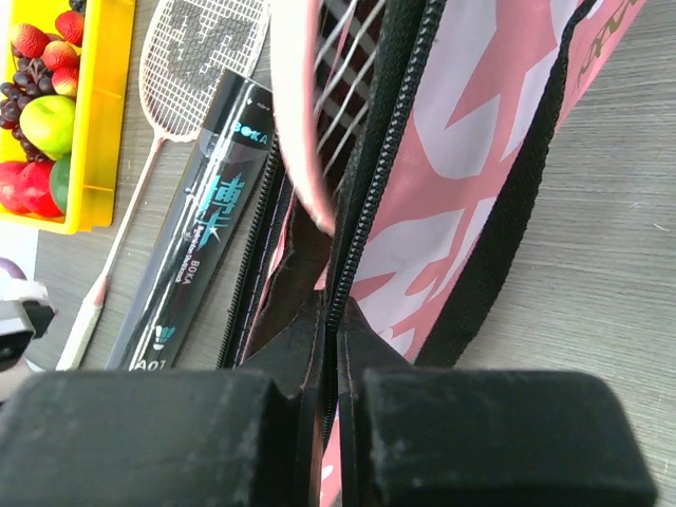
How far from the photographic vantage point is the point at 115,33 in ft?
1.73

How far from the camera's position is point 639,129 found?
25.4cm

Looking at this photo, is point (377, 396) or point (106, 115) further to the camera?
point (106, 115)

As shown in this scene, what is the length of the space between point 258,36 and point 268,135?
0.12m

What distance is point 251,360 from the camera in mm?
87

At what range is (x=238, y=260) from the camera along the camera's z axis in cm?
43.4

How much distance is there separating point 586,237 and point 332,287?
22.9 cm

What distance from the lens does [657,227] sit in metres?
0.25

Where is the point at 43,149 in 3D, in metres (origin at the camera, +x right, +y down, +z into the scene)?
(-0.375, -0.131, 0.519)

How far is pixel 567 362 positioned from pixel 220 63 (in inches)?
17.25

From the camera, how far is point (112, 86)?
1.747 ft

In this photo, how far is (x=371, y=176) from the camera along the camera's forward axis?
0.10 m

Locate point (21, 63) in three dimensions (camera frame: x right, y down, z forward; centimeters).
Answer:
(-43.5, -25.8, 56.0)

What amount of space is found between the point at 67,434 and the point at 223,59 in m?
0.49

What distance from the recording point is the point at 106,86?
1.722 feet

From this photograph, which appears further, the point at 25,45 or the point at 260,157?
the point at 25,45

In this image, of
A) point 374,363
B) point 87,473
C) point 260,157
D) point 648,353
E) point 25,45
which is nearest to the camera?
point 87,473
